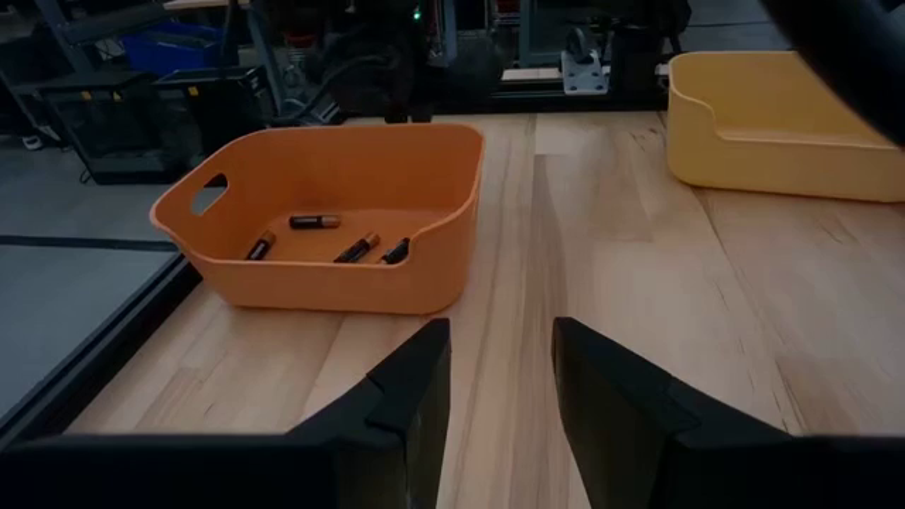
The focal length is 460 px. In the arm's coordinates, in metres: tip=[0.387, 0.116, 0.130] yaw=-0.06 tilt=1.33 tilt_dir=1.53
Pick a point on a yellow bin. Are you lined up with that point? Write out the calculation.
Yellow bin: at (786, 160)
Going straight down, the gripper lands: below the image
Error right in the image ≈ 0.238 m
Error up in the image ≈ 0.254 m
Image right, in the arm's axes = (cos(yaw), sin(yaw)) = (cos(-0.06), sin(-0.06)) = (0.998, -0.060)
Image up, in the arm's axes = (-sin(yaw), cos(yaw)) = (0.060, 0.998)
Move = error right · image right + error up · image up = 0.238 · (0.998, -0.060) + 0.254 · (0.060, 0.998) = (0.253, 0.239) m
Target = tip + move = (0.387, 0.116) + (0.253, 0.239) = (0.640, 0.355) m
Distance to move = √(0.253² + 0.239²) = 0.348 m
Lined up (within 0.02 m)? 0.348 ≥ 0.02, so no
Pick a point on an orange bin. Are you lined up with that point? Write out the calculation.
Orange bin: at (390, 176)
Going straight down, the gripper lands: below the image
Error right in the image ≈ -0.071 m
Error up in the image ≈ 0.269 m
Image right, in the arm's axes = (cos(yaw), sin(yaw)) = (cos(-0.06), sin(-0.06)) = (0.998, -0.060)
Image up, in the arm's axes = (-sin(yaw), cos(yaw)) = (0.060, 0.998)
Move = error right · image right + error up · image up = -0.071 · (0.998, -0.060) + 0.269 · (0.060, 0.998) = (-0.055, 0.273) m
Target = tip + move = (0.387, 0.116) + (-0.055, 0.273) = (0.332, 0.389) m
Distance to move = √((-0.055)² + 0.273²) = 0.278 m
Lined up (within 0.02 m)? 0.278 ≥ 0.02, so no
